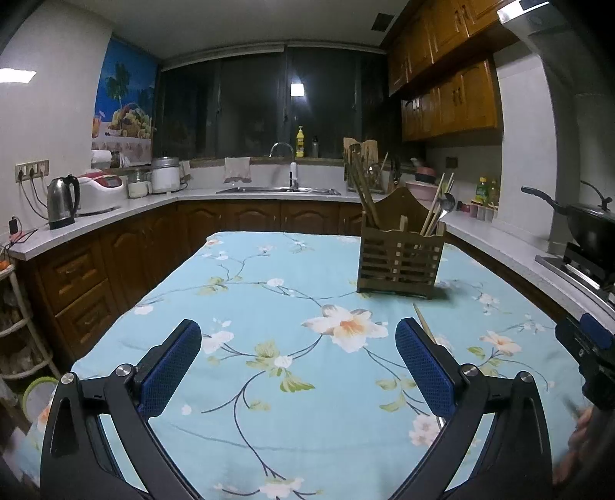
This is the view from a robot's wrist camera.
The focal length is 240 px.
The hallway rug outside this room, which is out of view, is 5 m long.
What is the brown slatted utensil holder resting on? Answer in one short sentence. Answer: It is resting on the table covered with a light blue flowered cloth.
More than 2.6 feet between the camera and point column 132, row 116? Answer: Yep.
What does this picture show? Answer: A gripper with two blue-padded fingers faces a table with a light blue flowered cloth in a kitchen with wooden cabinets, a sink and a stove.
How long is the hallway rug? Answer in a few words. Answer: 5 m long
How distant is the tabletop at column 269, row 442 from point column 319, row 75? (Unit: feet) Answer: 7.9 feet.
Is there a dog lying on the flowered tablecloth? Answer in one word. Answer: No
